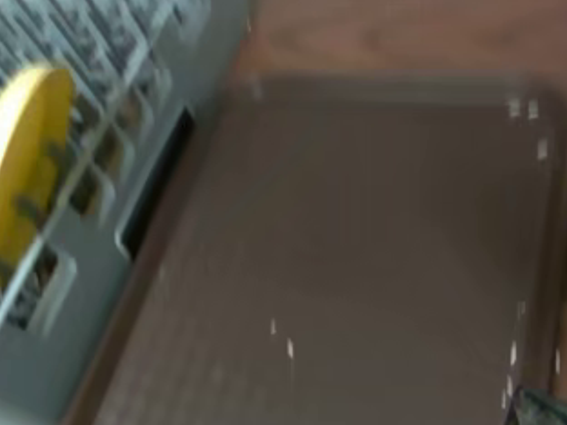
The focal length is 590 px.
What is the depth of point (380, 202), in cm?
44.4
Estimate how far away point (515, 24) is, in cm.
48.4
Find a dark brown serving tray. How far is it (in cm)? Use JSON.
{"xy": [333, 324], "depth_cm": 41.0}
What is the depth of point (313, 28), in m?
0.572
